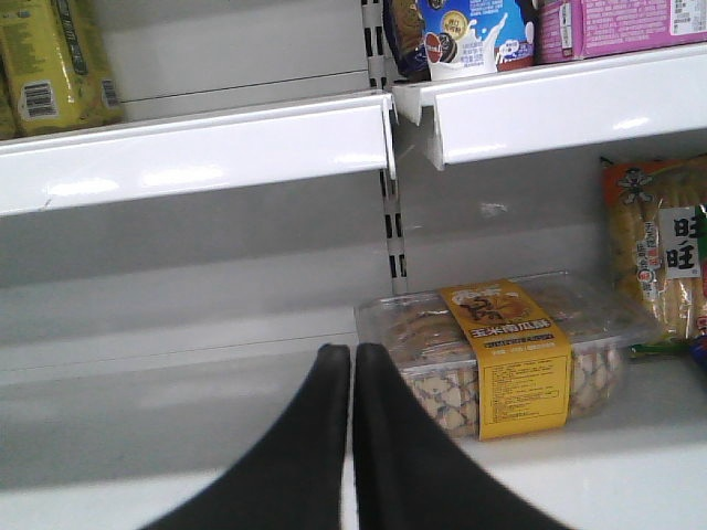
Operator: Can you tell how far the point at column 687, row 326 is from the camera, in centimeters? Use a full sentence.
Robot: In camera coordinates, the point at column 687, row 326 has a depth of 53.0 cm.
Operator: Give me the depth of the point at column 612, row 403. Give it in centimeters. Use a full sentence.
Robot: The point at column 612, row 403 sits 48.4 cm from the camera.
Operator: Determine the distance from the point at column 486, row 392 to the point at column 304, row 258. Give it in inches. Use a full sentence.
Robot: The point at column 304, row 258 lies at a distance from the point at column 486, row 392 of about 11.1 in.
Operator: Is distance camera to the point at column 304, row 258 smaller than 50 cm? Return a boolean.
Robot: false
